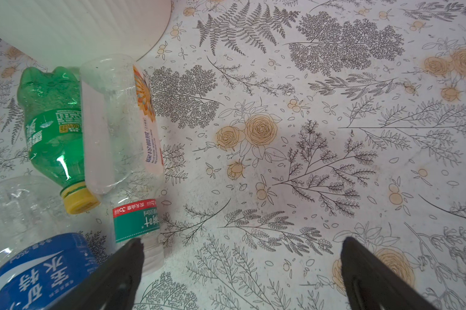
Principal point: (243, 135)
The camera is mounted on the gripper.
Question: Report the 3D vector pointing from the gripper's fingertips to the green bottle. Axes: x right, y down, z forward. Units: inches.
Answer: (-8.2, -3.7, 4.9)

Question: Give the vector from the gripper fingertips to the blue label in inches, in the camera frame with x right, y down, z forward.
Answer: (-5.9, 1.9, 2.7)

